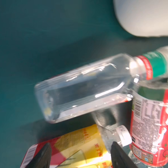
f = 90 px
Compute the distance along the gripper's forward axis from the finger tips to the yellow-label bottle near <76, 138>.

41 mm or so.

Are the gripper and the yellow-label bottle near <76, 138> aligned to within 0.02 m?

No

